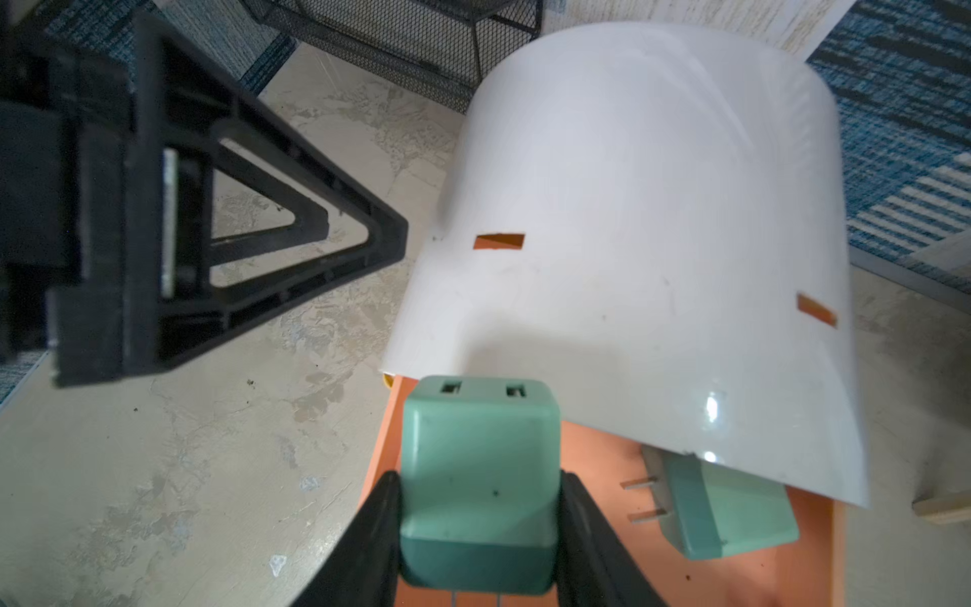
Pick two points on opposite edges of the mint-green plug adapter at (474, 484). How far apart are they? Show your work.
Physical size: about 3.9 cm
Endpoints: (401, 482), (559, 488)
Size in pixels = sqrt((559 - 401)^2 + (488 - 482)^2) = 158 px
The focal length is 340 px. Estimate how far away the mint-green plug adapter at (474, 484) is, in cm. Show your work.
Depth = focal length * physical size / size in pixels = 340 * 3.9 / 158 = 8.4 cm
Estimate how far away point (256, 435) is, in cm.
36.4
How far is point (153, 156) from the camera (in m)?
0.070
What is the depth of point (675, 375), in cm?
10.6
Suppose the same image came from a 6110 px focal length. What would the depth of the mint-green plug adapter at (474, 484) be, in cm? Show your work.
Depth = focal length * physical size / size in pixels = 6110 * 3.9 / 158 = 150.8 cm
